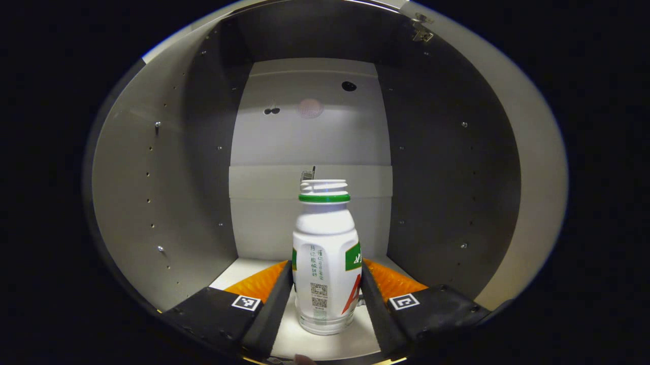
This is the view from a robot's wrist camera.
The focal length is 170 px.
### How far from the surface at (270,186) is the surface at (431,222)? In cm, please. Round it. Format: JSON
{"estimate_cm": 27}

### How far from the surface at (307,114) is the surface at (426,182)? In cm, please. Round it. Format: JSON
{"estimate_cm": 27}

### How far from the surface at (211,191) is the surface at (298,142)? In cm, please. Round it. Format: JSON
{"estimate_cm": 20}

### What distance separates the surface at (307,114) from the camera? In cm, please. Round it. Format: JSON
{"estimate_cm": 31}

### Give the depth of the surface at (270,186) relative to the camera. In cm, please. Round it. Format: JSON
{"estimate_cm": 28}

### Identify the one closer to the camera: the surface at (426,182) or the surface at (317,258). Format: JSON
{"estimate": "surface at (317,258)"}

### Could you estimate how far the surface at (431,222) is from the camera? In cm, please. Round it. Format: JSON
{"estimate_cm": 19}

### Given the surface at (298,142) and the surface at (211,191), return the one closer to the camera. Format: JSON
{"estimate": "surface at (211,191)"}

